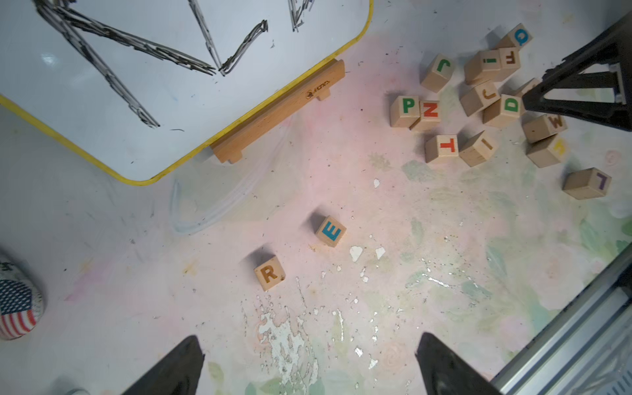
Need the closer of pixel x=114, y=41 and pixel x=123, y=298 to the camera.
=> pixel x=114, y=41
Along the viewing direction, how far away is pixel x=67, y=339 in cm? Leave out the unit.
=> 28.7
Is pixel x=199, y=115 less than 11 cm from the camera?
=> no
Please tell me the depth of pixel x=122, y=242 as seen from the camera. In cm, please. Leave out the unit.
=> 29.9
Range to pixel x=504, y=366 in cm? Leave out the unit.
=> 31.3
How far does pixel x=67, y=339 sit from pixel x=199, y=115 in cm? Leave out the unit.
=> 32.4
